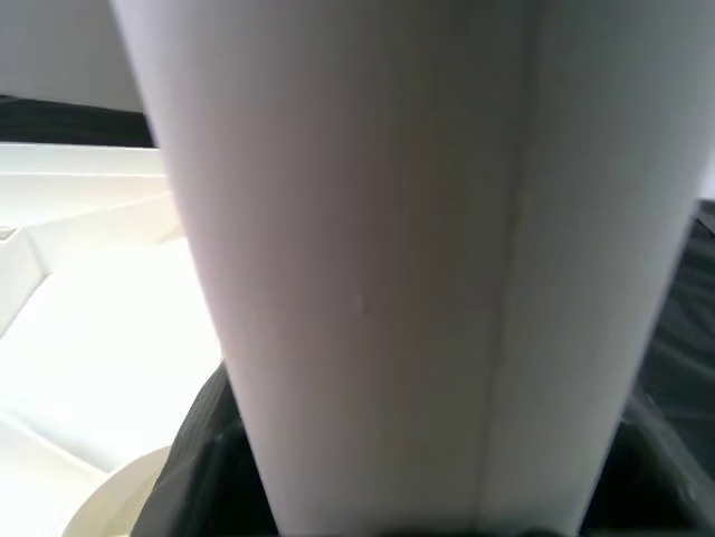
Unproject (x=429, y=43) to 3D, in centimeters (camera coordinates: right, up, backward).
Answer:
(0.6, 1.8, -3.6)

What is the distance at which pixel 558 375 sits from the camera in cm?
5.2

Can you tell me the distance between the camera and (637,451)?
0.061 meters

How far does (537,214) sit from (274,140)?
26 millimetres

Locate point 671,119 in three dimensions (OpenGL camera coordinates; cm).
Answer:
(3.0, 1.4, -4.3)

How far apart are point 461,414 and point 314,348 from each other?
19 millimetres

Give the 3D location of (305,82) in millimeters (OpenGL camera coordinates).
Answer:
(-5, 16, -39)

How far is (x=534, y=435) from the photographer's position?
0.181 feet

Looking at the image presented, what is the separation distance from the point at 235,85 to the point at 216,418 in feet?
0.145

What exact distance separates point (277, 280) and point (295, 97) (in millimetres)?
19

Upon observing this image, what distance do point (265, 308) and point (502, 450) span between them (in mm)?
33

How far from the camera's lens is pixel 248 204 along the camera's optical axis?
46 millimetres

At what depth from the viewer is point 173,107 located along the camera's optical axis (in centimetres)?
4.6

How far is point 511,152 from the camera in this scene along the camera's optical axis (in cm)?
4.0

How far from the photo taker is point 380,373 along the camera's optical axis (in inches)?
1.97

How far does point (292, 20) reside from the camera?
3.7 centimetres

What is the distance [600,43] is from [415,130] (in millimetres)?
17

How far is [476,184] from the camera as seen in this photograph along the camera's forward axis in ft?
0.135
